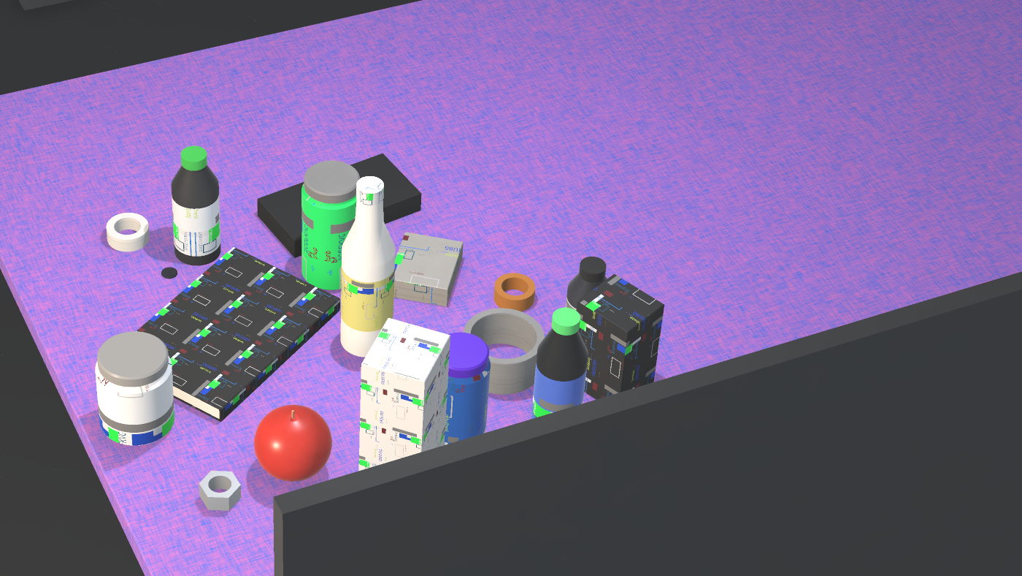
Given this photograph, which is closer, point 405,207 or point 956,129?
point 405,207

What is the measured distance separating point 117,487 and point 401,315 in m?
0.415

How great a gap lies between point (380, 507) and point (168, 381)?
0.710 meters

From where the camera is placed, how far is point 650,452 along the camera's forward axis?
6.488ft

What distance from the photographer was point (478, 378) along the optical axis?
2.484 metres

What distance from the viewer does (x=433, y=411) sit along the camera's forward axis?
2.426m

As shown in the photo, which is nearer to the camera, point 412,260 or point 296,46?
point 412,260

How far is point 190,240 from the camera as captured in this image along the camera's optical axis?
9.026 feet

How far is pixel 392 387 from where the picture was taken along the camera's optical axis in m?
2.372

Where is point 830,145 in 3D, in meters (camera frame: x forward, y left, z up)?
(3.023, -0.414, 0.184)

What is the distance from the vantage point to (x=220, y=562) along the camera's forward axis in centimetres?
243.3

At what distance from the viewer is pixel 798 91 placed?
310.6 cm

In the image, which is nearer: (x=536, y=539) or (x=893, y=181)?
(x=536, y=539)

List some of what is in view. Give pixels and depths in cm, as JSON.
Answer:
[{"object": "bottle", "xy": [196, 210], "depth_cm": 271.9}, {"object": "book", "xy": [236, 330], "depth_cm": 267.0}]

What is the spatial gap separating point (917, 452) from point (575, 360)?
0.470m

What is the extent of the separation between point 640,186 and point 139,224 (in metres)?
0.626

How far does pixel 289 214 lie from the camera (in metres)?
2.812

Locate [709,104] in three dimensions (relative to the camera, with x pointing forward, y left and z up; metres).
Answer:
(3.073, -0.262, 0.241)
